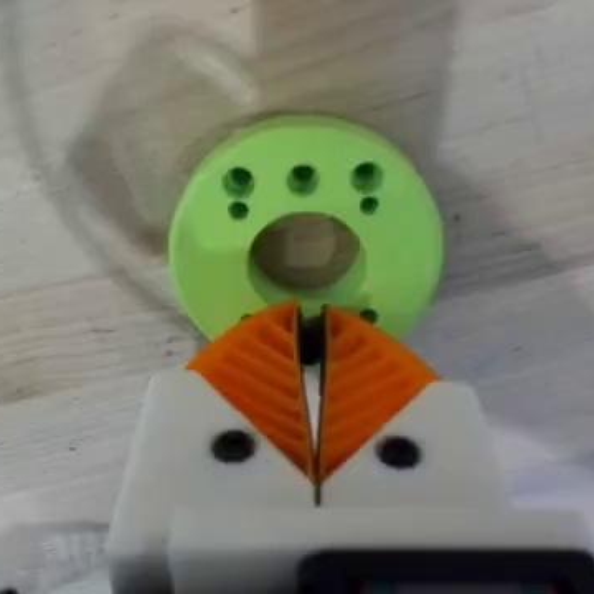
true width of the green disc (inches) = 3.3
